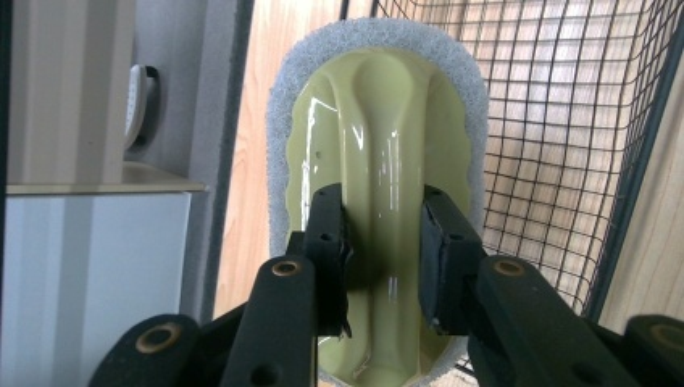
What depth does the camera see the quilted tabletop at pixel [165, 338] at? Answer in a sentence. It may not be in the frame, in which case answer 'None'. None
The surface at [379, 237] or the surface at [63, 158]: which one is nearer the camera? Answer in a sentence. Out of the surface at [379, 237] and the surface at [63, 158], closest to the camera is the surface at [379, 237].
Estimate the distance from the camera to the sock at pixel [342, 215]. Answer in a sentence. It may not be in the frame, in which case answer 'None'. None
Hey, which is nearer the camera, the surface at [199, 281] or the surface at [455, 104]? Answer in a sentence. From the camera's viewpoint, the closer of the surface at [199, 281] and the surface at [455, 104] is the surface at [455, 104].
